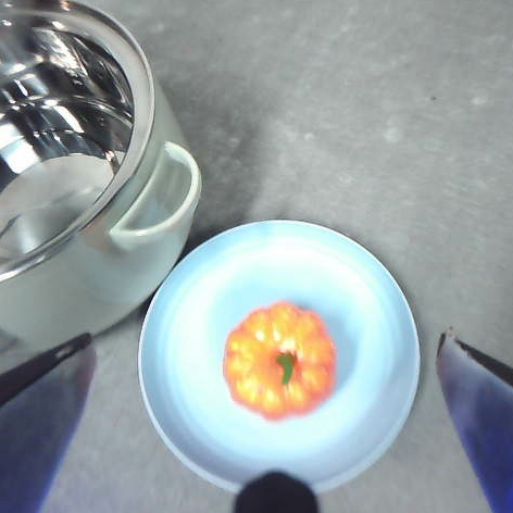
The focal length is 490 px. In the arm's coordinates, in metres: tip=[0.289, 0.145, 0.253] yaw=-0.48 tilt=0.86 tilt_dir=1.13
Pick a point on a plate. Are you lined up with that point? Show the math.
Plate: at (185, 352)
Where the gripper would land if lowered straight down: (280, 449)
Offset right in the image ≈ -0.072 m
Offset up in the image ≈ 0.069 m
Image right, in the arm's axes = (cos(yaw), sin(yaw)) = (cos(-0.48), sin(-0.48)) = (0.887, -0.462)
Image up, in the arm's axes = (-sin(yaw), cos(yaw)) = (0.462, 0.887)
Move = offset right × image right + offset up × image up = -0.072 × (0.887, -0.462) + 0.069 × (0.462, 0.887) = (-0.032, 0.094) m
Target = tip + move = (0.289, 0.145) + (-0.032, 0.094) = (0.257, 0.239) m
Length of the move = √((-0.032)² + 0.094²) = 0.099 m
Lined up (within 0.02 m)? 0.099 ≥ 0.02, so no
